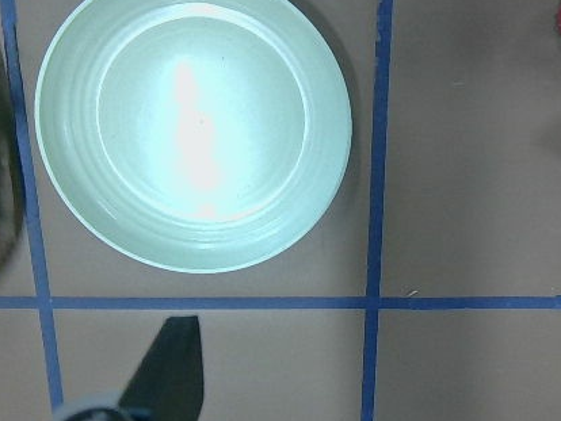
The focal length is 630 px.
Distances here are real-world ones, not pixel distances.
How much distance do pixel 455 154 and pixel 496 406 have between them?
0.692 feet

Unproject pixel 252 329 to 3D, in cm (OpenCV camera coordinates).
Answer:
(-2.0, 8.8, 47.9)

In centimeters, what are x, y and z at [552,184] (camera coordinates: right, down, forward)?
(18.9, -1.8, 42.5)

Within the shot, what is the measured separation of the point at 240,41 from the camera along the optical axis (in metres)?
0.398

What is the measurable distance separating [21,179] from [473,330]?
1.113 ft

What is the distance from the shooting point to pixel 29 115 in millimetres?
431

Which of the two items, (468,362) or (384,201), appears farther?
(468,362)

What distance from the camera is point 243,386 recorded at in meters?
0.498

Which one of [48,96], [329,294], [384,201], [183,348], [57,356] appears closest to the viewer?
[183,348]

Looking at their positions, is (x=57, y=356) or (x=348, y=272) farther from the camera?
(x=57, y=356)

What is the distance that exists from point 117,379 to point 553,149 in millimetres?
362

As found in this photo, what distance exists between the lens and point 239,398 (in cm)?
50.2

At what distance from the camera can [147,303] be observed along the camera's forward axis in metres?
0.477

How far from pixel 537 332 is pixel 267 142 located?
24.9 centimetres

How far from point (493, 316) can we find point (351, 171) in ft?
0.514

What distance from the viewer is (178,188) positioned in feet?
1.425

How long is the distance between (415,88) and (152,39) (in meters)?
0.170

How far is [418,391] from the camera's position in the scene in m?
0.491

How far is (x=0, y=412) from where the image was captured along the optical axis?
518mm

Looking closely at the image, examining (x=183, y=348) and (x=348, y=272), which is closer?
(x=183, y=348)

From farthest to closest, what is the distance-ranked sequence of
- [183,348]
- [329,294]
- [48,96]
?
[329,294] > [48,96] > [183,348]

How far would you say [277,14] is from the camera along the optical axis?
382 mm

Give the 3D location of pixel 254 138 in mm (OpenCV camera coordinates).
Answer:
(-17, -47, 420)
